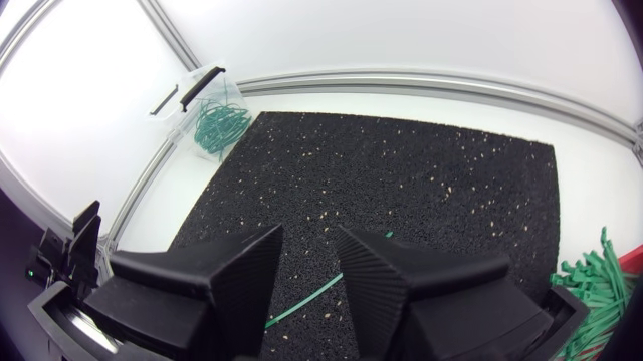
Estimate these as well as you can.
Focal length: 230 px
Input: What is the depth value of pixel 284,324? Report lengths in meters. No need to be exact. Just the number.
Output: 0.23
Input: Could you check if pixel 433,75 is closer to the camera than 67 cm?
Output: Yep.
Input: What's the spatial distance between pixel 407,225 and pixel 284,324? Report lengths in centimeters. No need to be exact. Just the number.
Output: 19
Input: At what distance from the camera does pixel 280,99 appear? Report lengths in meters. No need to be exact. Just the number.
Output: 0.56
